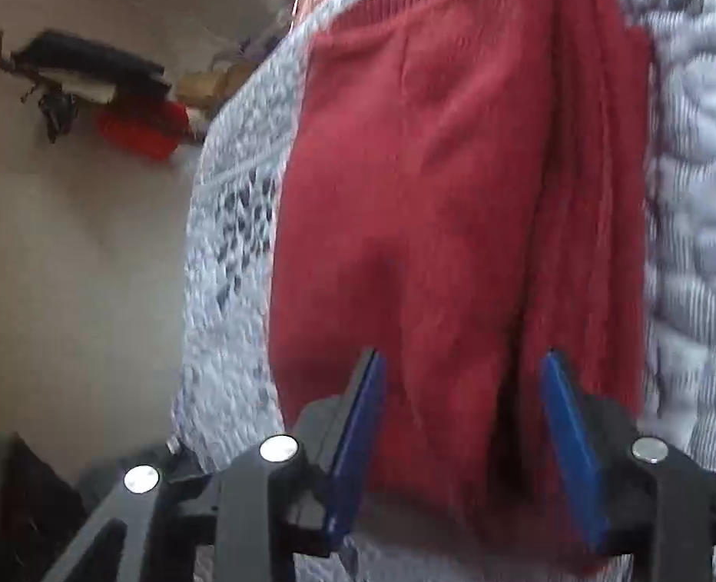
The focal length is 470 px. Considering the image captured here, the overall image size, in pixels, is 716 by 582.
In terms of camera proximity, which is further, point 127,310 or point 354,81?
point 127,310

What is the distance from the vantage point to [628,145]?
0.135 metres

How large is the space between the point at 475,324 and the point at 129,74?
1.982 m

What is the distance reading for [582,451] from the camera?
0.077 metres

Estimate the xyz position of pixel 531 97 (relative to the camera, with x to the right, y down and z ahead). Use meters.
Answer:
(0.056, -0.065, 0.140)

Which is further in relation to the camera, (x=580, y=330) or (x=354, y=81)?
(x=354, y=81)

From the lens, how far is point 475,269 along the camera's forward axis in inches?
5.73

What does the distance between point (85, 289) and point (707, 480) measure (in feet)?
7.949

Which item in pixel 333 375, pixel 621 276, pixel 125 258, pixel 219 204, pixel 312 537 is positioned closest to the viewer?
pixel 312 537

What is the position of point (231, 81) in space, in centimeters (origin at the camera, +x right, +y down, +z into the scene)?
(-69.6, -104.2, 221.0)

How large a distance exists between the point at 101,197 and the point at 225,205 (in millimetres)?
1942

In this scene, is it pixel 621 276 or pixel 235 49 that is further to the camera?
pixel 235 49

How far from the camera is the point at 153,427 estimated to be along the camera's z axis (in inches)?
89.58

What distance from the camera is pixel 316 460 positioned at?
8.6 centimetres

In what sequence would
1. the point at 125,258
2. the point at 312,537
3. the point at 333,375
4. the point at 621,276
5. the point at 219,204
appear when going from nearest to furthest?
the point at 312,537 < the point at 621,276 < the point at 333,375 < the point at 219,204 < the point at 125,258

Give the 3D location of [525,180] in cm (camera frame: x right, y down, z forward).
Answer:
(5.3, -3.6, 14.2)

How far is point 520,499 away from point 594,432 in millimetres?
84

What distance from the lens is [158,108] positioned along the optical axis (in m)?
1.866

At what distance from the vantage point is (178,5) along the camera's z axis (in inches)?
80.32

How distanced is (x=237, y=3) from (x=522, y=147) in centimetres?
245.5

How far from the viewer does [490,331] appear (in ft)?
0.476

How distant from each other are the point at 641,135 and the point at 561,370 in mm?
97

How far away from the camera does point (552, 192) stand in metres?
0.145
